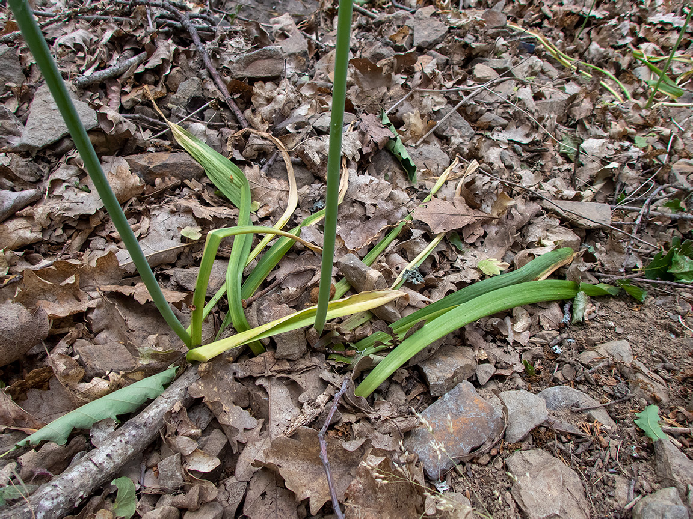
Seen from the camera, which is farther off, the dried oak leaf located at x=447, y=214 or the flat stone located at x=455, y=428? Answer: Looks like the dried oak leaf.
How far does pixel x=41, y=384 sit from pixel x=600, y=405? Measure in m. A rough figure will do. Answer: Looks like 0.42 m.
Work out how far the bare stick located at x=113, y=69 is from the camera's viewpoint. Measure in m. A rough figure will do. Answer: Looks like 0.49 m.
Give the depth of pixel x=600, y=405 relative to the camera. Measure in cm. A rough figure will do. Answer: The depth is 34 cm.
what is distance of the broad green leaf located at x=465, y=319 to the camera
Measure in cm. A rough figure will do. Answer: About 36 cm.
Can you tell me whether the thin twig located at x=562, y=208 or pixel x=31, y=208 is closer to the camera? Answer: Pixel x=31, y=208 is closer.
